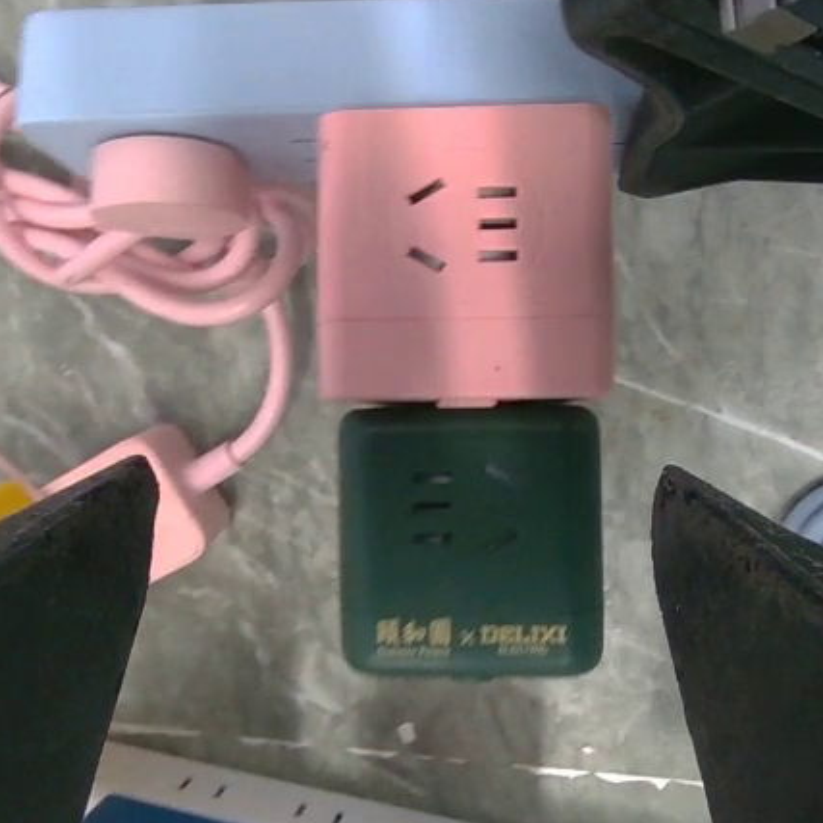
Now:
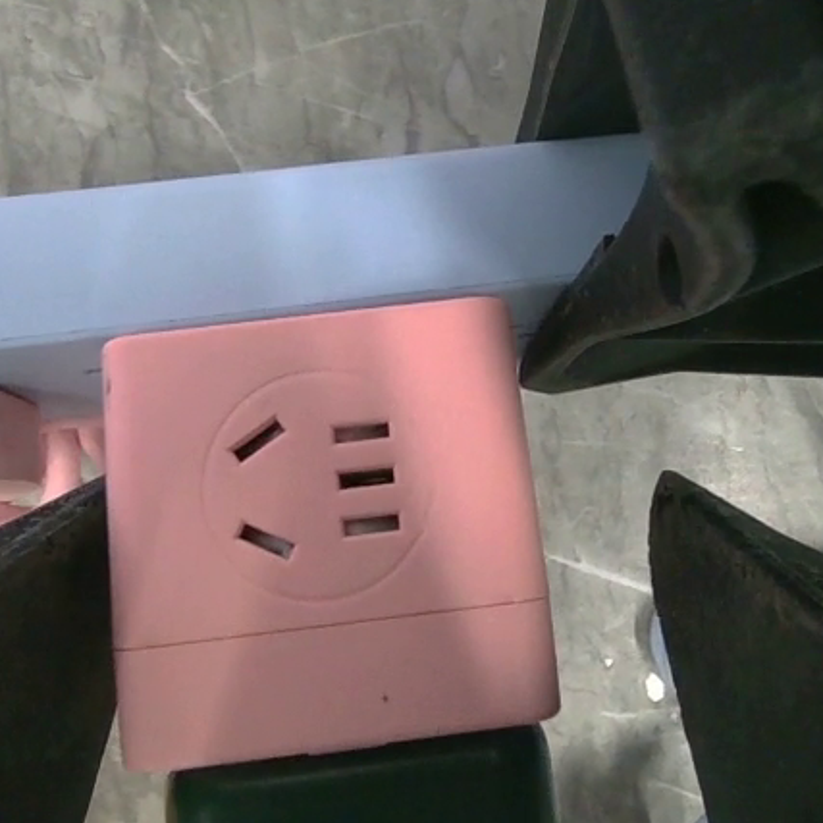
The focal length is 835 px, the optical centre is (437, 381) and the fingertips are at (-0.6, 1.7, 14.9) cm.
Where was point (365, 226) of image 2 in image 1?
[506, 44]
